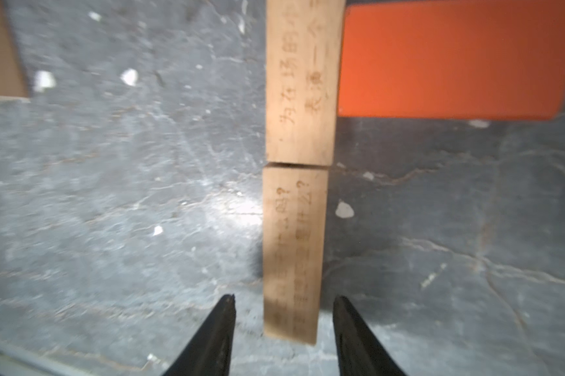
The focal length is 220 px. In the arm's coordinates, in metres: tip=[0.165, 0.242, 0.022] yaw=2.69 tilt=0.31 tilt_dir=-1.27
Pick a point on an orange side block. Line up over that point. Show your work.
Orange side block: at (479, 57)
Going straight down, the gripper lands at: (288, 304)
Error right in the image ≈ 0.054 m
Error up in the image ≈ 0.090 m
Image right, in the arm's axes = (cos(yaw), sin(yaw)) = (cos(2.69), sin(2.69)) = (-0.900, 0.436)
Image up, in the arm's axes = (-sin(yaw), cos(yaw)) = (-0.436, -0.900)
Move = error right × image right + error up × image up = 0.054 × (-0.900, 0.436) + 0.090 × (-0.436, -0.900) = (-0.088, -0.057) m
New position = tip + move = (0.165, 0.242) + (-0.088, -0.057) = (0.077, 0.185) m
Length of the move = √((-0.088)² + (-0.057)²) = 0.105 m
Lined up before moving (within 0.02 m)? 0.105 ≥ 0.02, so no
